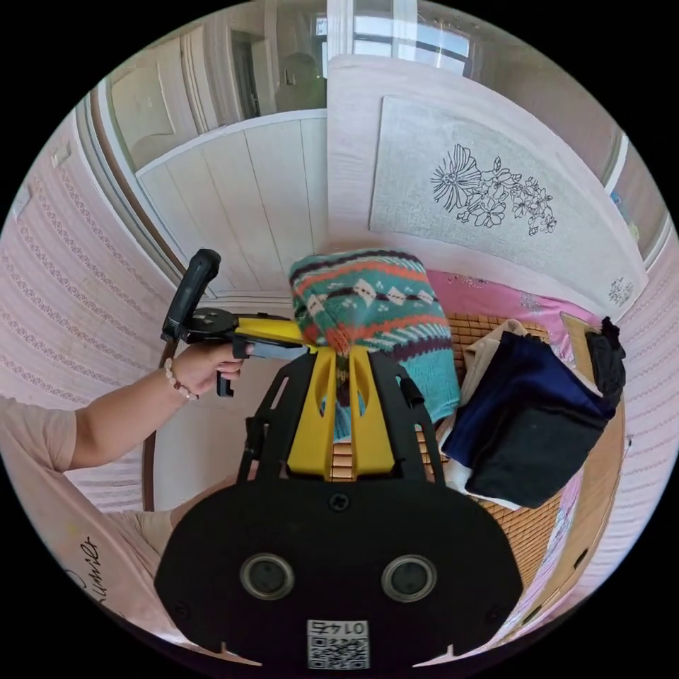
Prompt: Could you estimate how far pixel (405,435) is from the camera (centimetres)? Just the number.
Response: 6.7

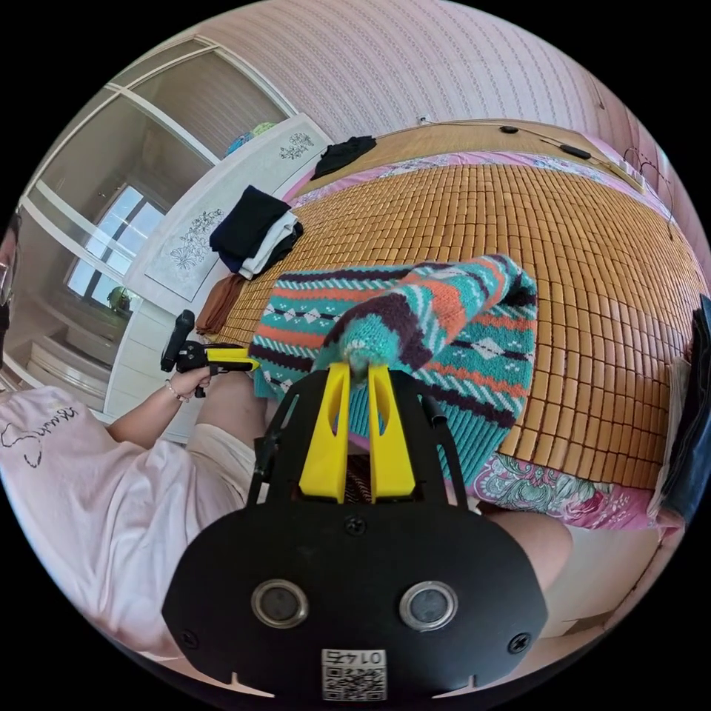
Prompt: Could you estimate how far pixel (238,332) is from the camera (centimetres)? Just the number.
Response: 68.5

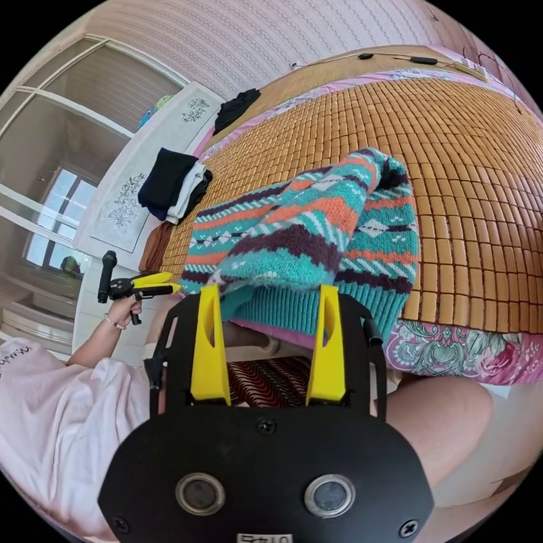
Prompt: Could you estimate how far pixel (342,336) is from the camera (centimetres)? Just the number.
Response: 7.8

